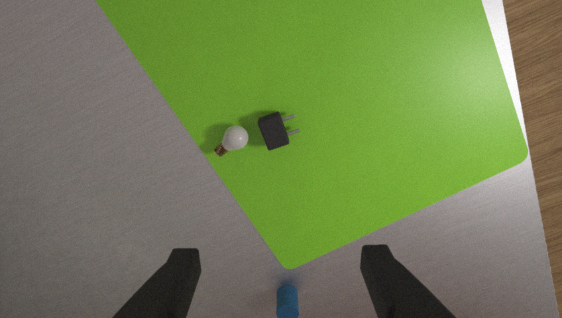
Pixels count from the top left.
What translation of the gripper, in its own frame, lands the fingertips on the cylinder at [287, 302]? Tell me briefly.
That's 1.2 cm to the right, 26.2 cm down and 23.2 cm forward.

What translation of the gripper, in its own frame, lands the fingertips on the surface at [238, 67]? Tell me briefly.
That's 4.7 cm to the left, 6.1 cm up and 26.7 cm forward.

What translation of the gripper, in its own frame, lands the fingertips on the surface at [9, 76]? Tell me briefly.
That's 31.9 cm to the left, 5.0 cm up and 27.2 cm forward.

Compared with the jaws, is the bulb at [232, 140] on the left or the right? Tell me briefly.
Confirmed: left.

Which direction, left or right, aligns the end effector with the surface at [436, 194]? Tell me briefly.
My answer: right.

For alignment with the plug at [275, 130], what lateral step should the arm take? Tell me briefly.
0.4 cm to the left to line up with the plug at [275, 130].

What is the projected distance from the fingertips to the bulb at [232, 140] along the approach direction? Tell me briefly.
It's 23.8 cm.

